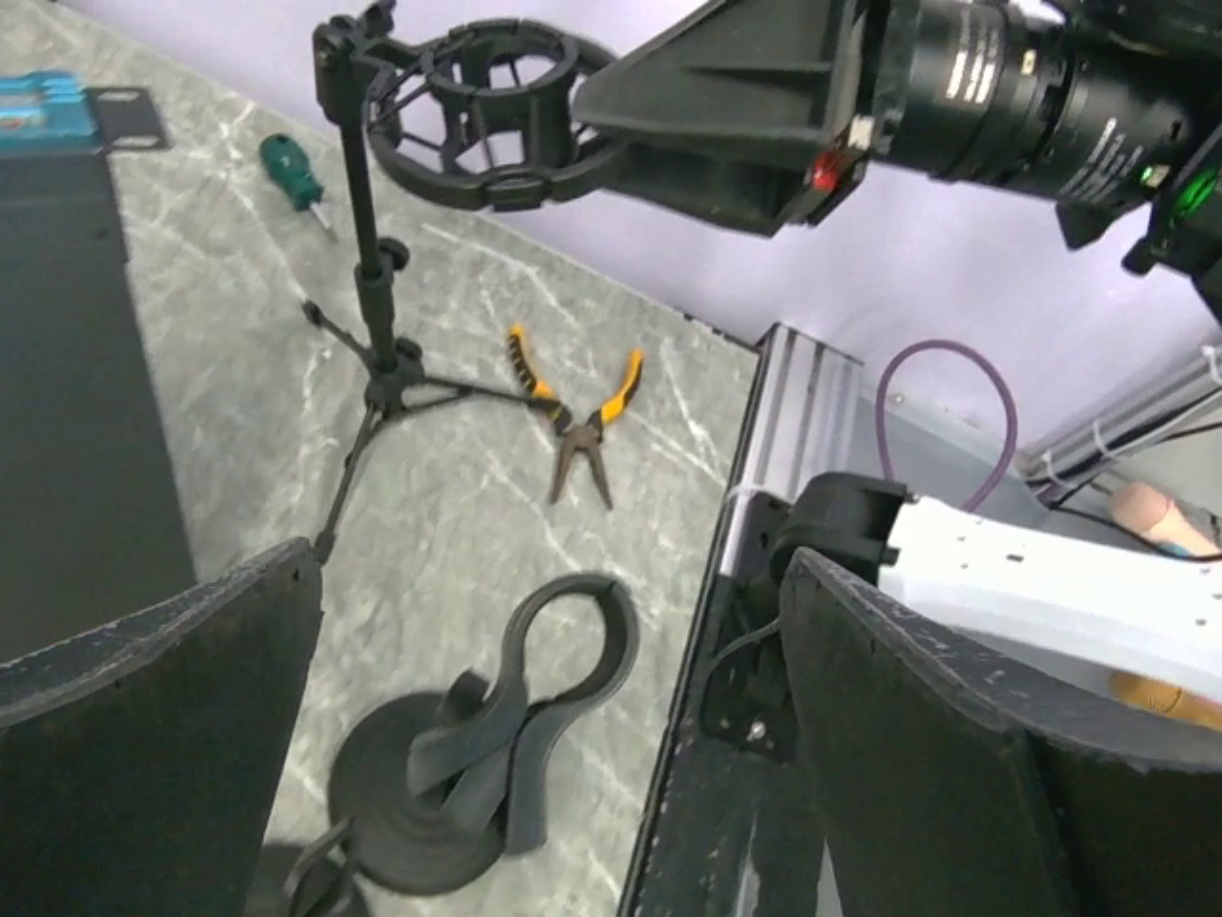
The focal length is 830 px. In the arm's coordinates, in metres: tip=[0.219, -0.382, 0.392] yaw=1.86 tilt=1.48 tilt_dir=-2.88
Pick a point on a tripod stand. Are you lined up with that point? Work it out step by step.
Tripod stand: at (392, 354)
Where the gripper would land if lowered straight down: (418, 755)
Offset right in the picture ≈ -0.028 m
Offset up in the picture ≈ 0.266 m
Picture right, in the arm's axes = (cos(yaw), sin(yaw)) = (cos(1.86), sin(1.86)) = (-0.285, 0.958)
Picture up, in the arm's axes = (-sin(yaw), cos(yaw)) = (-0.958, -0.285)
Move = offset right × picture right + offset up × picture up = -0.028 × (-0.285, 0.958) + 0.266 × (-0.958, -0.285) = (-0.247, -0.103) m
Goal = tip + move = (0.219, -0.382) + (-0.247, -0.103) = (-0.028, -0.485) m
Distance to move = √((-0.247)² + (-0.103)²) = 0.268 m
Lined up (within 0.02 m)? 0.268 ≥ 0.02, so no
